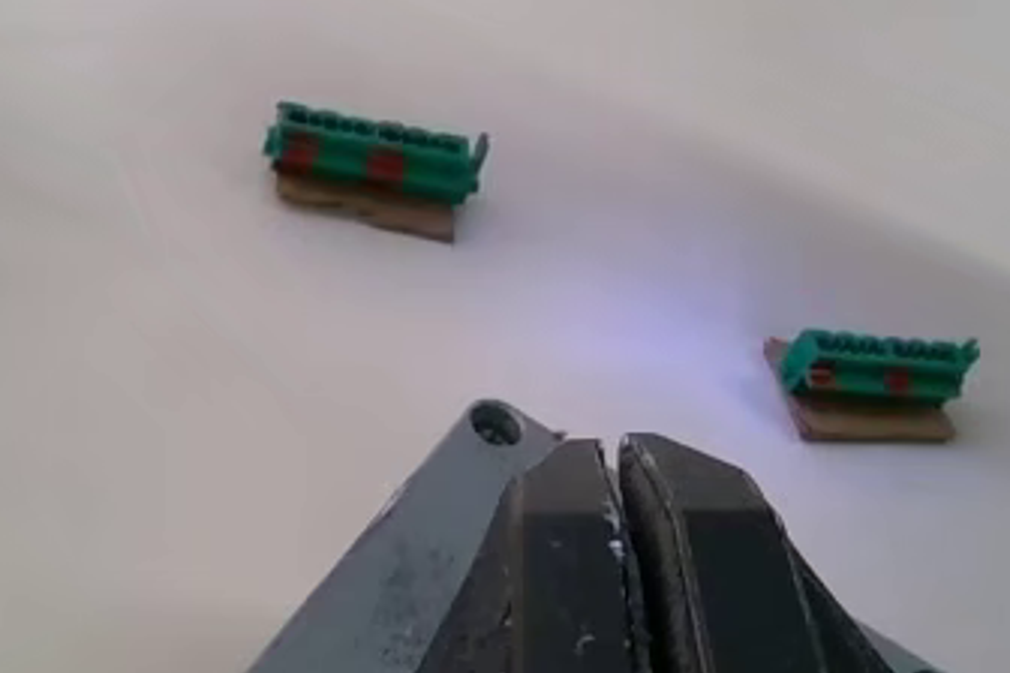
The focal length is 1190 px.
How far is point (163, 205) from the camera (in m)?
0.255
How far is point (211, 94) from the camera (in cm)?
28.5
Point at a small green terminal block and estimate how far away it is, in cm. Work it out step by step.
Pixel: (389, 157)
Edges: (266, 135), (479, 173)
Apparent size = √((479 - 266)² + (173 - 135)²) = 216 px
Real size ≈ 4.8 cm
Depth = focal length × real size / apparent size = 1190 × 4.8 / 216 = 26.4 cm
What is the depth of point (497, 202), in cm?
29.2
